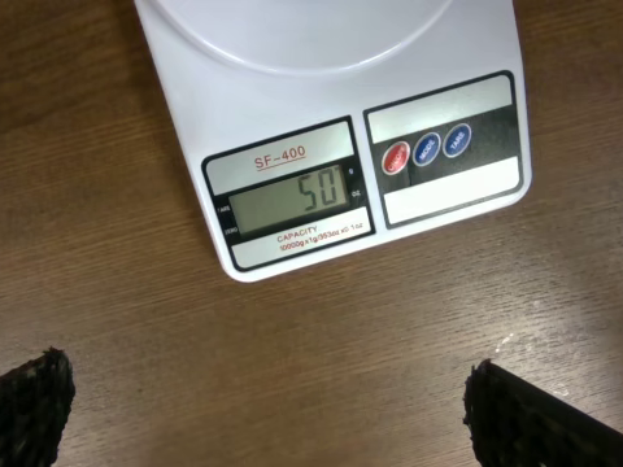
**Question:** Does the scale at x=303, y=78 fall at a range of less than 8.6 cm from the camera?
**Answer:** no

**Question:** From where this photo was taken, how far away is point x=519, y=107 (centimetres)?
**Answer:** roughly 19.6 cm

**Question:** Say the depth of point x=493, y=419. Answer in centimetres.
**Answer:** roughly 8.8 cm

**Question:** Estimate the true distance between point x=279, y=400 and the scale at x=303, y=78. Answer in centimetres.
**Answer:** roughly 16.4 cm

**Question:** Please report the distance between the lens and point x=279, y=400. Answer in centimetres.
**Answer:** roughly 22.7 cm

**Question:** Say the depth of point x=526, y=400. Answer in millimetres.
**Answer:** roughly 78 mm

